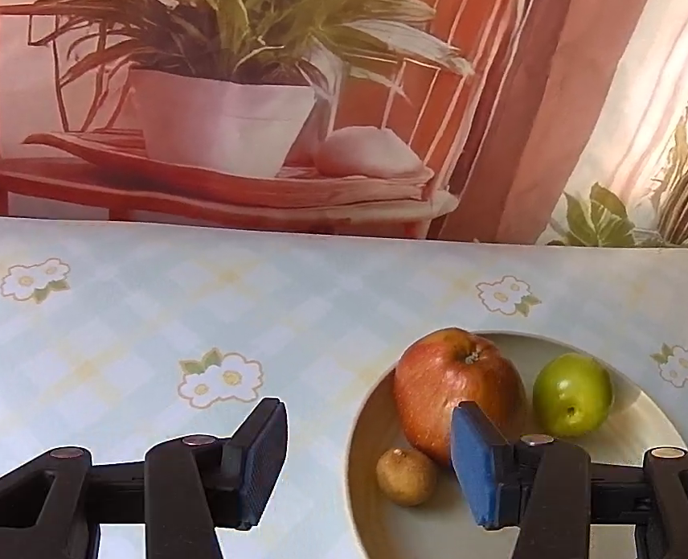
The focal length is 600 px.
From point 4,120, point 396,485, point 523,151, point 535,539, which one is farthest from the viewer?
point 523,151

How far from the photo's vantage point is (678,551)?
61 mm

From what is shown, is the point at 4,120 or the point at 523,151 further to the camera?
the point at 523,151

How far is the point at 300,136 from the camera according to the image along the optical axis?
1.407ft

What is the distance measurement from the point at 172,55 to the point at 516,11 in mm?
239

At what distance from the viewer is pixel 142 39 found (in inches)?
14.31

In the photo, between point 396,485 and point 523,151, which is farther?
point 523,151

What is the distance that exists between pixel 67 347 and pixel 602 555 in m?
0.277

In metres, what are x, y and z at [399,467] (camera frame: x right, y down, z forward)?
(0.022, 0.078, 0.242)

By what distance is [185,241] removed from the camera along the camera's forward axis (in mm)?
362

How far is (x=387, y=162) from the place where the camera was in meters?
0.459

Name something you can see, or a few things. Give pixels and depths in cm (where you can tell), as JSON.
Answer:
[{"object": "tablecloth", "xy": [58, 355], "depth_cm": 27.9}, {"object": "plate", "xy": [645, 427], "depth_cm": 28.7}, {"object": "apple", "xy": [456, 395]}]

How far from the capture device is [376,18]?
14.70 inches

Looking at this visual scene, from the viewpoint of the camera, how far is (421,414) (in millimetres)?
251

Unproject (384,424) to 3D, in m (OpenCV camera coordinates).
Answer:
(0.018, 0.066, 0.268)

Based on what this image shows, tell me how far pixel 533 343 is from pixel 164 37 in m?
0.299

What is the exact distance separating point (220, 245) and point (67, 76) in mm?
170

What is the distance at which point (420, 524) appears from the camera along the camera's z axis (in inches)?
9.66
